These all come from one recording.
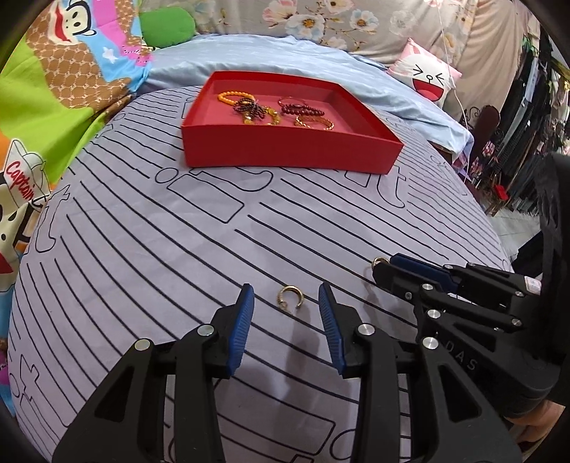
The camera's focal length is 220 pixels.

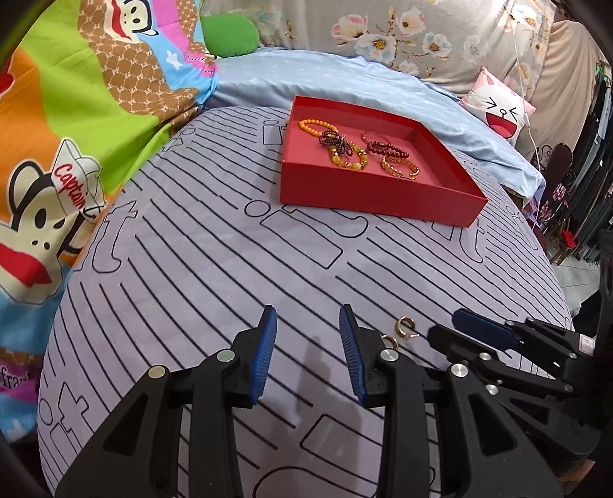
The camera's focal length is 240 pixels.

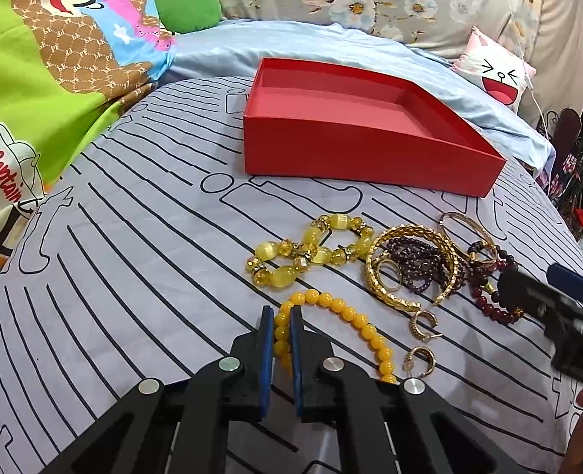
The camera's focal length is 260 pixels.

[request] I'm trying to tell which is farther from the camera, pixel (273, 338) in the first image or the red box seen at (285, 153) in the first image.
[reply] red box seen at (285, 153) in the first image
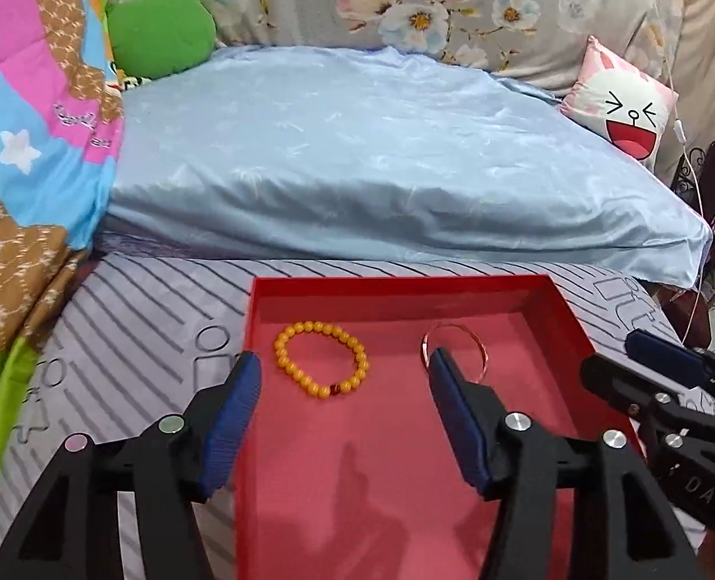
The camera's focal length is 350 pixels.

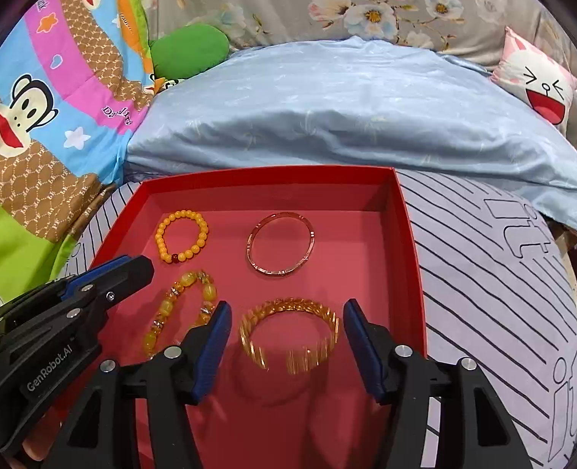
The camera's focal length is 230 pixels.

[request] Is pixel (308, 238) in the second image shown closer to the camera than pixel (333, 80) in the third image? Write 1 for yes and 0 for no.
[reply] 1
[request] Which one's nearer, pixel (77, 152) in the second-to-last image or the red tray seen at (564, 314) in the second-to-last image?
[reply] red tray seen at (564, 314) in the second-to-last image
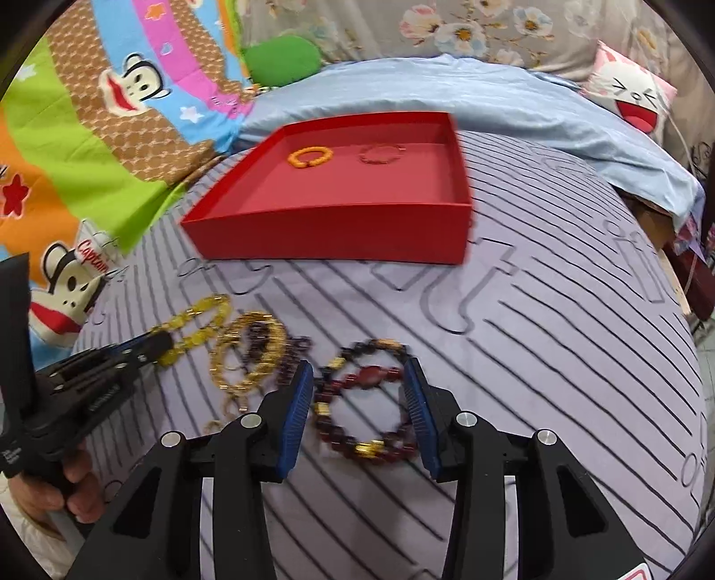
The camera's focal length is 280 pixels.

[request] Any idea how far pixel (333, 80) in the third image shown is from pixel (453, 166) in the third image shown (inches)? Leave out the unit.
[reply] 9.6
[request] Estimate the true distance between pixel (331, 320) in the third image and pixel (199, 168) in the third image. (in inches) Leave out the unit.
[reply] 6.1
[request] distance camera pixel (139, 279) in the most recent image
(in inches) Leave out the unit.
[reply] 10.0
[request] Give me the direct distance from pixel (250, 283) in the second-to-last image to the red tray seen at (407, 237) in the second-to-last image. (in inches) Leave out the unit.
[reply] 4.5
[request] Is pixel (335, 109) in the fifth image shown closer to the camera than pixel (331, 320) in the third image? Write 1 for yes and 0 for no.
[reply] 0
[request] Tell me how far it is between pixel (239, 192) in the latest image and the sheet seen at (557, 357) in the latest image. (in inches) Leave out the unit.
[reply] 13.2
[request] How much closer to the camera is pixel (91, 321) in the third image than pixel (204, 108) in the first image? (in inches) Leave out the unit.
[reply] 6.2
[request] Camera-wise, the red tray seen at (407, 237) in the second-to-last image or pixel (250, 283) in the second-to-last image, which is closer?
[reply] red tray seen at (407, 237) in the second-to-last image
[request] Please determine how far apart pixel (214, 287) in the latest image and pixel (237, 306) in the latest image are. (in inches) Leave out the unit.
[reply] 1.6
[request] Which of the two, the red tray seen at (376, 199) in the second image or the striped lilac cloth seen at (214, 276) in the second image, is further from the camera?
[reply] red tray
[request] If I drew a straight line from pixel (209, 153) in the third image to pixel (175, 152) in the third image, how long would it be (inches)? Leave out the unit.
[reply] 1.3
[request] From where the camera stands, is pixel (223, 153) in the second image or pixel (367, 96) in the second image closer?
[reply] pixel (223, 153) in the second image
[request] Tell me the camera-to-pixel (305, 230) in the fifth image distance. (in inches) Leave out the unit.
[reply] 7.7
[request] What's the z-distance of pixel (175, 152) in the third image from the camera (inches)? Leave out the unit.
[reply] 8.5
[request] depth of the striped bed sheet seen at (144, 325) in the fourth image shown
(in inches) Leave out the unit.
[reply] 9.6
